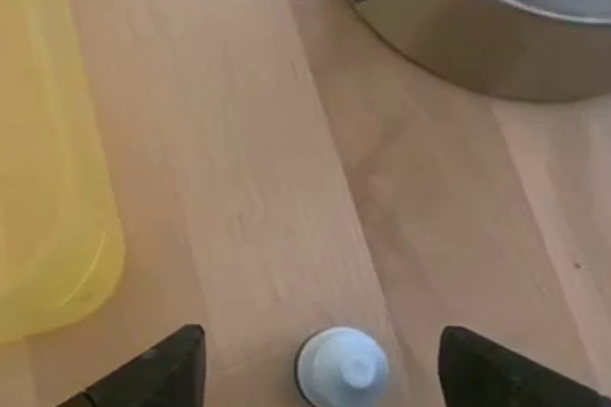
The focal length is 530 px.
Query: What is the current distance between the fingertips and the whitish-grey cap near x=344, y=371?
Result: 0.6in
